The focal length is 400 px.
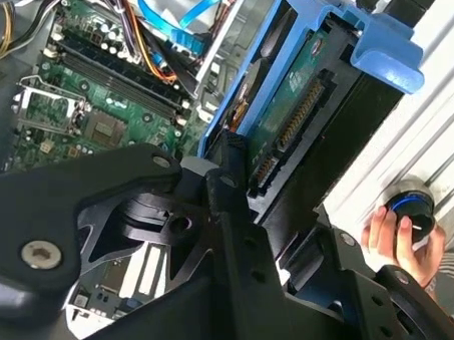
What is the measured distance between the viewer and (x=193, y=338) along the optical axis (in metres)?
0.069

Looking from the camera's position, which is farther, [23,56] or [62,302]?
[23,56]

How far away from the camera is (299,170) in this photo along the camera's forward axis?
125mm

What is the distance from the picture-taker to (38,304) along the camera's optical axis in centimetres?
6.3

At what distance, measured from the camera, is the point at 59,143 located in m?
0.484

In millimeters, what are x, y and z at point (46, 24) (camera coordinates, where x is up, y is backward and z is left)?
(148, -419, 184)

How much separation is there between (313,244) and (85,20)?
1.228 ft

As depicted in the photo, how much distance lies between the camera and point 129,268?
492 mm

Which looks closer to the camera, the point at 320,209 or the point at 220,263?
the point at 220,263

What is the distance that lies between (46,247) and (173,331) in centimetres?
2.6

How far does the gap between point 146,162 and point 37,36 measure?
0.391 metres

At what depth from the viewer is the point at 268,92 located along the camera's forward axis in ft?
0.471

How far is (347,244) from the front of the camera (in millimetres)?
125

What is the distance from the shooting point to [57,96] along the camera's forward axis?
0.439 metres

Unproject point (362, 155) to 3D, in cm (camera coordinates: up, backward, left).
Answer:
(1.9, -49.7, -17.0)

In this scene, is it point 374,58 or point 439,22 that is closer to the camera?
point 374,58

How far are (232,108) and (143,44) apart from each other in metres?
0.232
